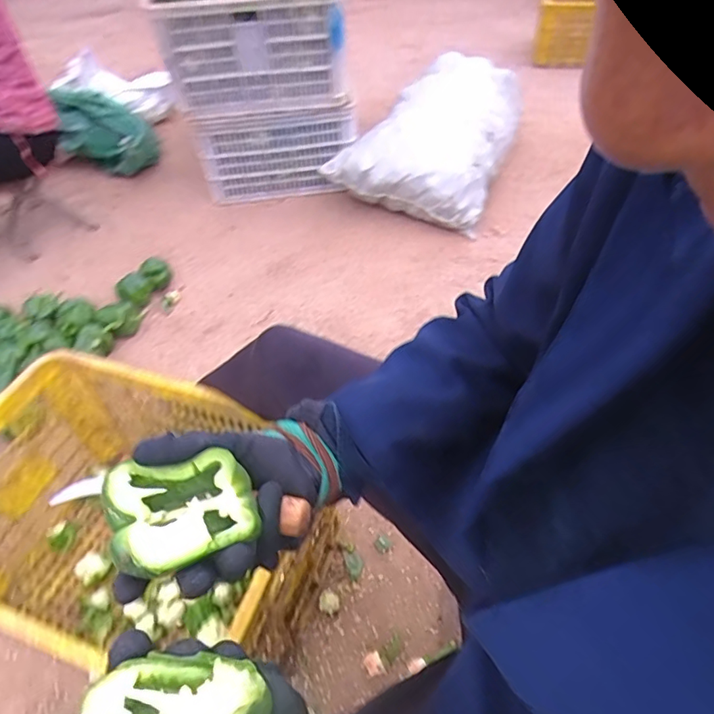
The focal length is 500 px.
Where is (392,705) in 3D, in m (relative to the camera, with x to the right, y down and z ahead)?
(0.029, 0.280, 0.402)

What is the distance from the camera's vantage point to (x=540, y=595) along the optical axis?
0.222 metres

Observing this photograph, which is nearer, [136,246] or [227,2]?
[227,2]

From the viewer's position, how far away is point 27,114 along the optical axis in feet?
4.462

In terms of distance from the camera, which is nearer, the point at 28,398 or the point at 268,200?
the point at 28,398

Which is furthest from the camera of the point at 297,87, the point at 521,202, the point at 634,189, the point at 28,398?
the point at 521,202

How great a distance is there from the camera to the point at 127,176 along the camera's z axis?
75.32 inches

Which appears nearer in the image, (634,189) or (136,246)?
(634,189)

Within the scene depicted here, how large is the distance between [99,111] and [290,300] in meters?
1.360

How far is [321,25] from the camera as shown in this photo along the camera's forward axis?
4.339 ft

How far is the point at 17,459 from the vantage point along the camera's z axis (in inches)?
30.74

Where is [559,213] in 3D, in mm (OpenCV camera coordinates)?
(136, -97, 337)

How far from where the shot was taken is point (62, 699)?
0.710m

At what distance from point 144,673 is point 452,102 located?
5.515 ft

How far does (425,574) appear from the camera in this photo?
32.25 inches

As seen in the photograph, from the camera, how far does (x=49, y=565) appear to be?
0.830m

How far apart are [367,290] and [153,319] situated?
553 mm

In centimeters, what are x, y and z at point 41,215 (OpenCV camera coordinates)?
(-99.9, -44.7, 158.7)

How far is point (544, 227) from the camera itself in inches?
14.17

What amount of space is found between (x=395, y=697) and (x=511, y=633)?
0.773 ft

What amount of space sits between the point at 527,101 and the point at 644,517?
2.124 m

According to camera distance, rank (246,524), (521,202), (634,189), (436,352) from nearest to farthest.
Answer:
(634,189) → (246,524) → (436,352) → (521,202)

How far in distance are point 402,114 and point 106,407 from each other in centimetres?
123.3
